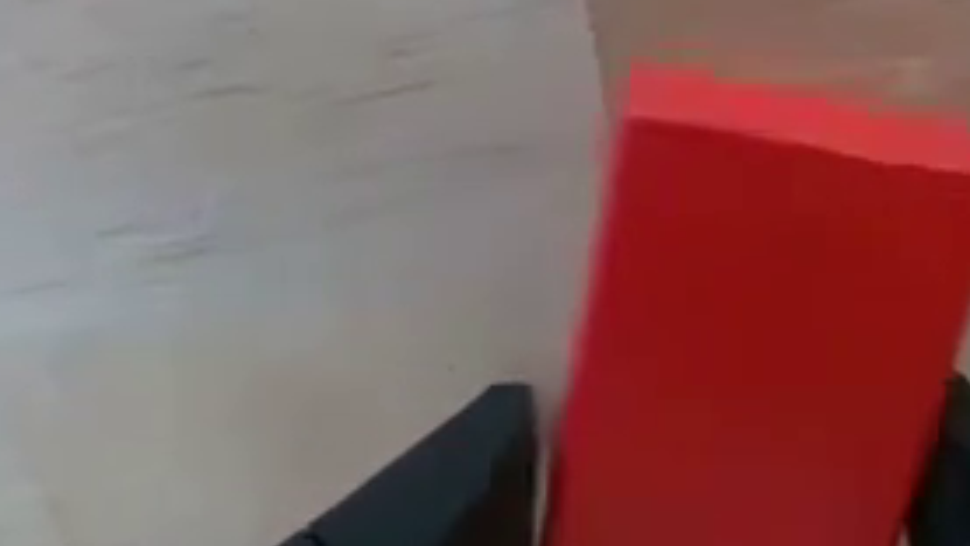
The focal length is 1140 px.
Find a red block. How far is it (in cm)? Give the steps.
Pixel: (800, 225)
Edges: (571, 388), (921, 459)
Span in the image = sqrt((921 - 571)^2 + (459 - 388)^2) = 357 px
True span: about 2.7 cm
Distance = focal length * true span / span in the image = 1140 * 2.7 / 357 = 8.6 cm
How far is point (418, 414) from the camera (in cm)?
10.3
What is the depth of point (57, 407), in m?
0.104
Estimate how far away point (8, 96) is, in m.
0.092
